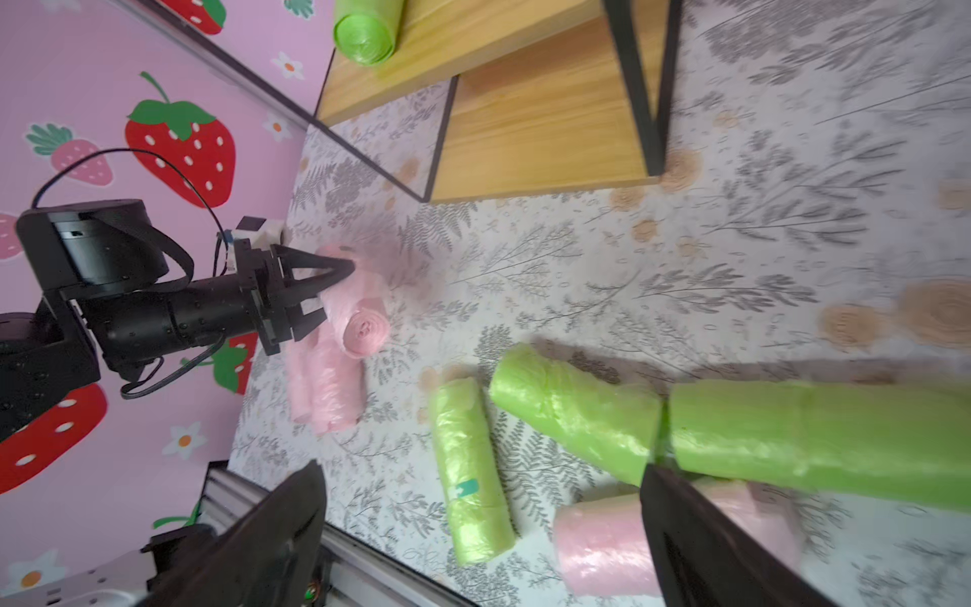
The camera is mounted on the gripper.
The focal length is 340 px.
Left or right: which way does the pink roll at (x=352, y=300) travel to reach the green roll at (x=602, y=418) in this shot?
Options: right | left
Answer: right
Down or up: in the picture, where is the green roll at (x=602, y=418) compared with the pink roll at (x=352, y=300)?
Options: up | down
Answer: down
